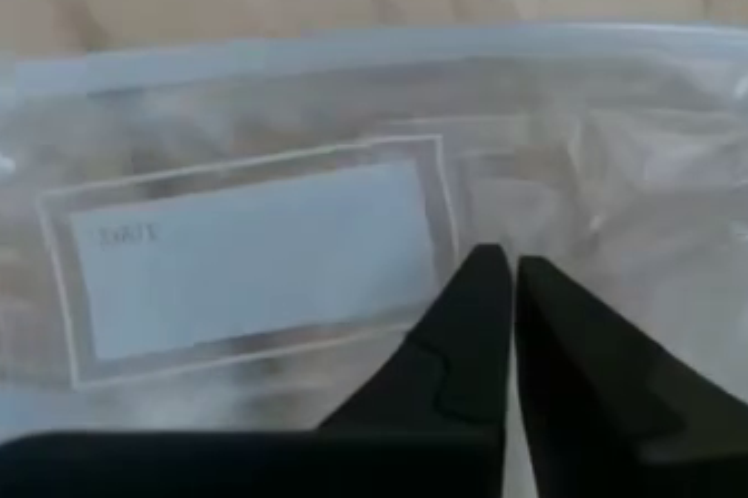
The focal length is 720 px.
At its longest, the white label measures roughly 5.8 cm.
Looking through the camera, the white label is about 12.2 cm away.
Edge to edge, the white label spans 2.5 cm.
